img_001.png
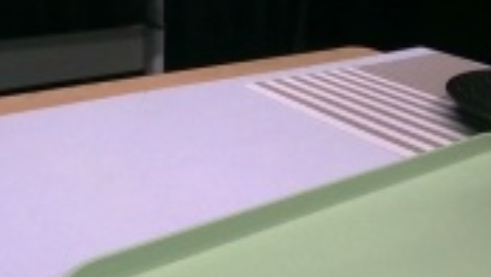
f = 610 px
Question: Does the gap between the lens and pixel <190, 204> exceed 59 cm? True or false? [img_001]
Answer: False

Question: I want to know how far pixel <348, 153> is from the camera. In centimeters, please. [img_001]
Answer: About 45.5 cm

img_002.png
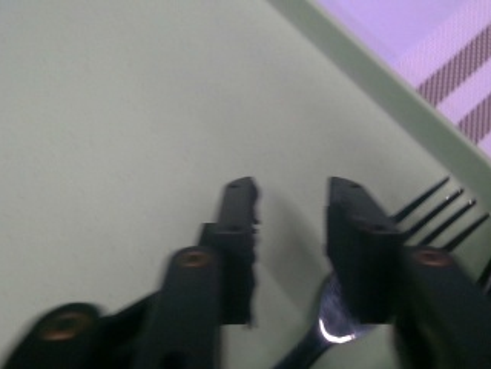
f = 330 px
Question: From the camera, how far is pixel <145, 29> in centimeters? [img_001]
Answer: About 181.4 cm

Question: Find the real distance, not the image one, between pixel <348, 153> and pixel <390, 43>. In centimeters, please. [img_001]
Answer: About 90.2 cm

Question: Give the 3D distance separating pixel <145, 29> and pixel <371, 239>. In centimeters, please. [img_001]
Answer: About 156.5 cm

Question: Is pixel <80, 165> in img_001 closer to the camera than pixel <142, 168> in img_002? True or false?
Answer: False

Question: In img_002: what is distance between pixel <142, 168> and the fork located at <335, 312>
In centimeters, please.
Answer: About 9.4 cm

